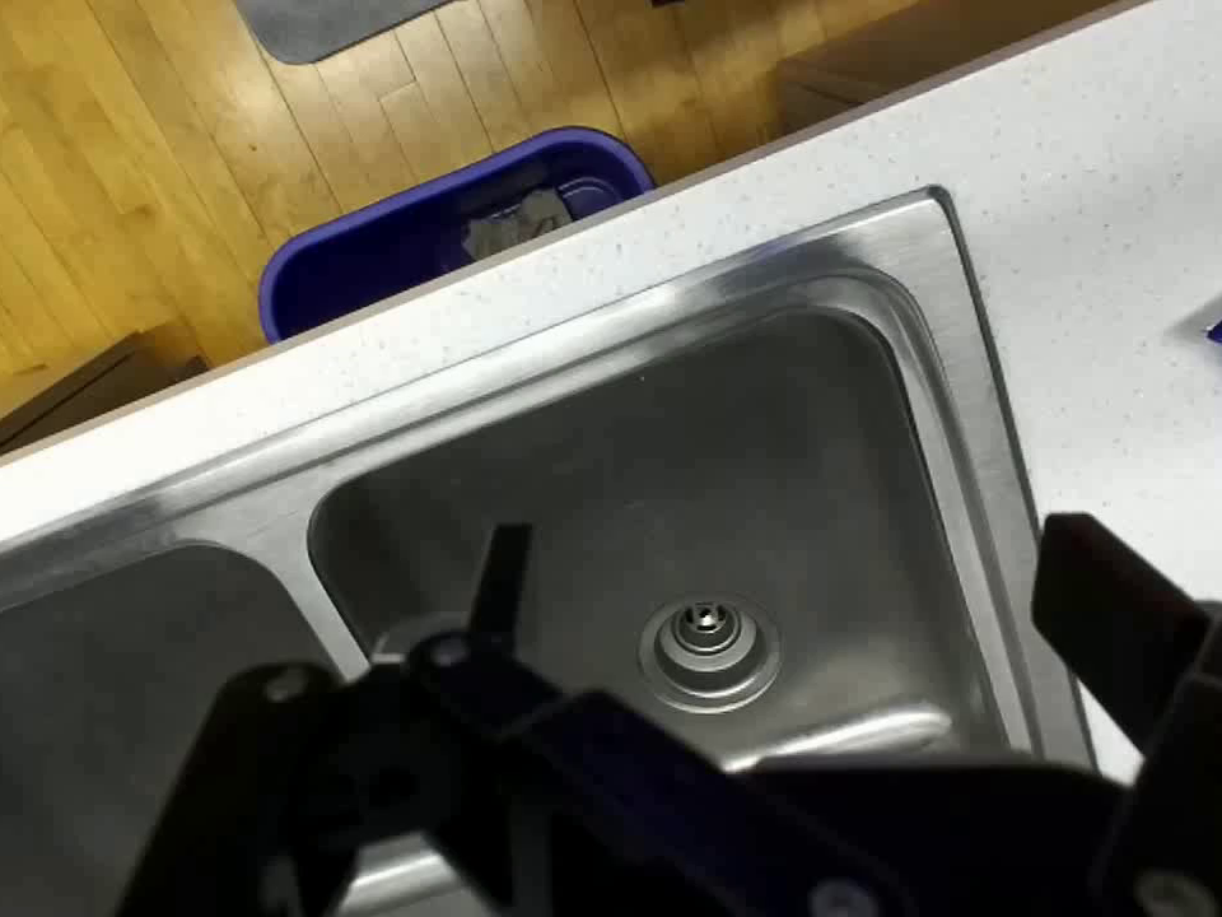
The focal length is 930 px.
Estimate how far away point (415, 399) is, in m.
0.507
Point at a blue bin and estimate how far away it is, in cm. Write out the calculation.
Location: (312, 278)
Edge pixels: (260, 299), (629, 148)
Apparent size = √((629 - 260)² + (299 - 148)²) = 399 px
Physical size ≈ 36.4 cm
Depth = focal length · physical size / apparent size = 930 · 36.4 / 399 = 84.8 cm
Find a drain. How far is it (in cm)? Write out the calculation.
Location: (708, 647)
Edge pixels: (639, 654), (778, 654)
Apparent size = 778 - 639 = 139 px
Physical size ≈ 11.1 cm
Depth = focal length · physical size / apparent size = 930 · 11.1 / 139 = 74.3 cm
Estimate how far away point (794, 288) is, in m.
0.479
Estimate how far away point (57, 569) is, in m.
0.561
